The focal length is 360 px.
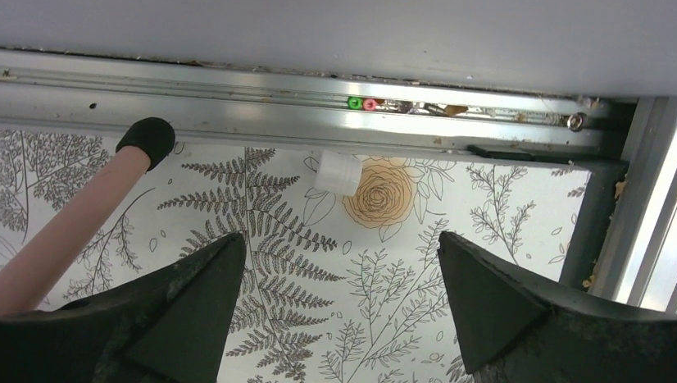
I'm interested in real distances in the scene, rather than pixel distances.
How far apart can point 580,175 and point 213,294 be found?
8.07 inches

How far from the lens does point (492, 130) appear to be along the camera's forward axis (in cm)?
24.3

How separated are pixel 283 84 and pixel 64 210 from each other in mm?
142

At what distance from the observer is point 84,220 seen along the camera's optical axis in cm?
12.2

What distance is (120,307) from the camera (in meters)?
0.07

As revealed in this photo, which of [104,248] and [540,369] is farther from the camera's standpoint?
[104,248]

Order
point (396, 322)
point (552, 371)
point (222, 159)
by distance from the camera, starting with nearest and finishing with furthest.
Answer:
1. point (552, 371)
2. point (222, 159)
3. point (396, 322)

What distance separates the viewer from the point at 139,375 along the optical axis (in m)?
0.07

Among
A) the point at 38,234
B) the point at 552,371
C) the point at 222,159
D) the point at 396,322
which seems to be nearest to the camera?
the point at 552,371

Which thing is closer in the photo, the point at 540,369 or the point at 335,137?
the point at 540,369

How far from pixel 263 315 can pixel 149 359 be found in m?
0.14

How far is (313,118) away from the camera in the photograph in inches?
9.23

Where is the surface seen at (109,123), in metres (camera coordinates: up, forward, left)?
(0.043, 0.226, 0.146)

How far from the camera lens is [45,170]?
18.4cm

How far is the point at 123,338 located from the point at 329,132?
18.5 cm

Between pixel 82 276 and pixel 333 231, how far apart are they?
0.482ft

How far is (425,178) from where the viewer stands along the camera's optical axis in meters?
0.20

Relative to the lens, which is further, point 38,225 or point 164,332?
point 38,225

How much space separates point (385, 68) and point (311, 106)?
0.05 m

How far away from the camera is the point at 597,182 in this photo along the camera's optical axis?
0.22 meters

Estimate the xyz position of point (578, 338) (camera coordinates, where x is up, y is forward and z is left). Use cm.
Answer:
(-2.6, 6.0, -4.2)

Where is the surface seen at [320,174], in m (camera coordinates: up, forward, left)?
(0.008, 0.174, 0.009)

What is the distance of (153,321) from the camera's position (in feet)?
0.26
